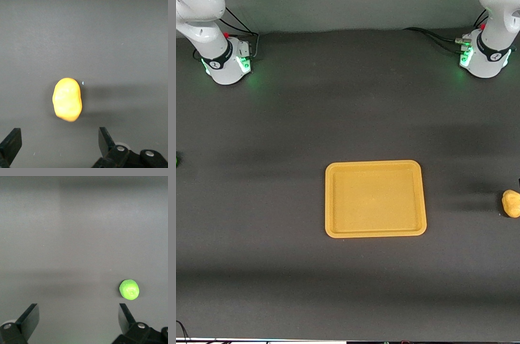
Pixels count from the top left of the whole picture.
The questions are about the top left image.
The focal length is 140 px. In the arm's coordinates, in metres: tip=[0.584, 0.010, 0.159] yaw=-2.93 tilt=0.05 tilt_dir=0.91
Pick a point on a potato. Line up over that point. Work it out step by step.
Potato: at (67, 99)
Going straight down, the gripper lands at: (65, 109)
Gap right in the image ≈ 0.002 m
Gap up in the image ≈ 0.021 m
Image right, in the arm's axes = (cos(yaw), sin(yaw)) = (cos(-2.93), sin(-2.93)) = (-0.978, -0.210)
Image up, in the arm's axes = (-sin(yaw), cos(yaw)) = (0.210, -0.978)
Move = gap right · image right + gap up · image up = 0.002 · (-0.978, -0.210) + 0.021 · (0.210, -0.978) = (0.002, -0.021) m
New position = tip + move = (0.584, 0.010) + (0.002, -0.021) = (0.586, -0.011) m
Length of the move = √(0.002² + (-0.021)²) = 0.021 m
Already lined up (within 0.02 m)? 0.021 ≥ 0.02, so no
